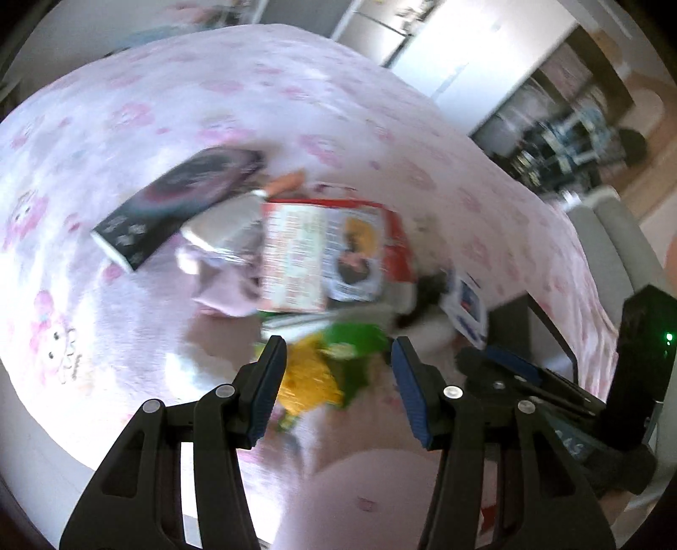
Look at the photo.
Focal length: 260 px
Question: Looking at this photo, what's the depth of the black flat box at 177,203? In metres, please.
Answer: Around 0.194 m.

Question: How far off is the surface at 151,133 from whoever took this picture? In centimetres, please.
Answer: It's roughly 22.7 cm from the lens.

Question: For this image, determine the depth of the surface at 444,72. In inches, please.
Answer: Maybe 50.0 in.

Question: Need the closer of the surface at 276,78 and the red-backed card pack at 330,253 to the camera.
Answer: The red-backed card pack at 330,253.

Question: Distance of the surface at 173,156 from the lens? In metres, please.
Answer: 0.229 m or so.

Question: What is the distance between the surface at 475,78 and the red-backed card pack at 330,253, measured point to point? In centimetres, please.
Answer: That's roughly 193.9 cm.

